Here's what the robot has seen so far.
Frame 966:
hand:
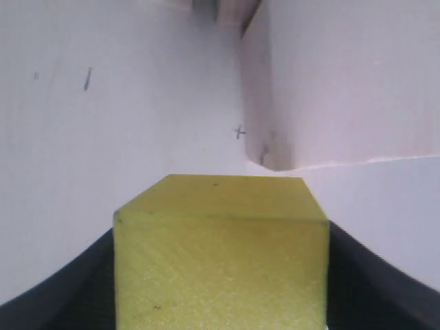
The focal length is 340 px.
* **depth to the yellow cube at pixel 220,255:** 86 mm.
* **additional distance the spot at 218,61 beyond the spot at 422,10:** 75 mm.
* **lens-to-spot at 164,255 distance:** 87 mm.
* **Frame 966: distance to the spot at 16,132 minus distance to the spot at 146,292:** 136 mm.
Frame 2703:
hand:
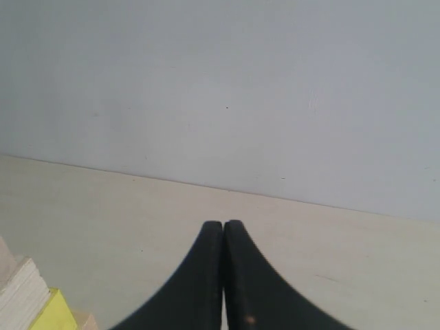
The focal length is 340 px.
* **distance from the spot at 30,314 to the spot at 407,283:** 435 mm.
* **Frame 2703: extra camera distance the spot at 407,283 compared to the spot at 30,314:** 178 mm.
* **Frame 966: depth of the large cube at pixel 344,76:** 154 mm.
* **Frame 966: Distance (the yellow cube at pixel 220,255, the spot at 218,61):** 169 mm.
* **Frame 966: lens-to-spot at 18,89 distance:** 223 mm.
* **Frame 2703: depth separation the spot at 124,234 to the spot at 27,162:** 173 mm.
